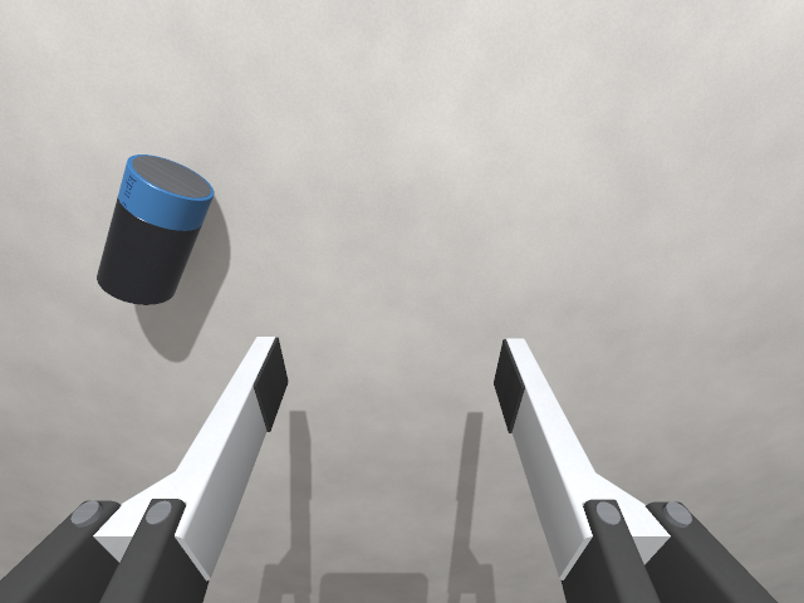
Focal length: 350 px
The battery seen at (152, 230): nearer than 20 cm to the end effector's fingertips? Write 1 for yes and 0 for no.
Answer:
1
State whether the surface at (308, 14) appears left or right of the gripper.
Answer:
Left.
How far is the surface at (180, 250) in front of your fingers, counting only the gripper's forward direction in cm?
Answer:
2.0 cm.
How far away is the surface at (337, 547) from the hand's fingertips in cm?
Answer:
22.8 cm.
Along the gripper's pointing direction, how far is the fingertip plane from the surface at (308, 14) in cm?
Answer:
4.2 cm.
